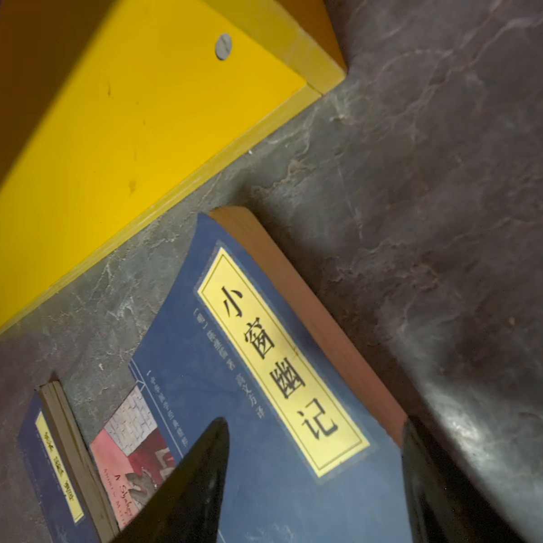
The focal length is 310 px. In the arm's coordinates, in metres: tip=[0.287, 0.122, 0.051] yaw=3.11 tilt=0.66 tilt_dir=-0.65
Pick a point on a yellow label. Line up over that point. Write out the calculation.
Yellow label: pixel (330, 438)
Going straight down, the gripper lands at: (337, 405)
Offset right in the picture ~ -0.004 m
Offset up in the picture ~ -0.013 m
Picture right, in the arm's axes = (cos(yaw), sin(yaw)) = (cos(3.11), sin(3.11)) = (-1.000, 0.032)
Picture up, in the arm's axes = (-sin(yaw), cos(yaw)) = (-0.032, -1.000)
Move = offset right * picture right + offset up * picture up = -0.004 * (-1.000, 0.032) + (-0.013) * (-0.032, -1.000) = (0.004, 0.013) m
Target = tip + move = (0.287, 0.122) + (0.004, 0.013) = (0.291, 0.135) m
Length of the move = sqrt(0.004**2 + 0.013**2) = 0.014 m
Already lined up (within 0.02 m)? 0.014 < 0.02, so yes
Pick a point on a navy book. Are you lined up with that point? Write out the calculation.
Navy book: pixel (230, 359)
Going straight down, the gripper lands at: (337, 405)
Offset right in the picture ~ -0.055 m
Offset up in the picture ~ 0.005 m
Picture right, in the arm's axes = (cos(yaw), sin(yaw)) = (cos(3.11), sin(3.11)) = (-1.000, 0.032)
Picture up, in the arm's axes = (-sin(yaw), cos(yaw)) = (-0.032, -1.000)
Move = offset right * picture right + offset up * picture up = -0.055 * (-1.000, 0.032) + 0.005 * (-0.032, -1.000) = (0.055, -0.007) m
Target = tip + move = (0.287, 0.122) + (0.055, -0.007) = (0.342, 0.115) m
Length of the move = sqrt(0.055**2 + (-0.007)**2) = 0.055 m
Lined up (within 0.02 m)? 0.055 >= 0.02, so no
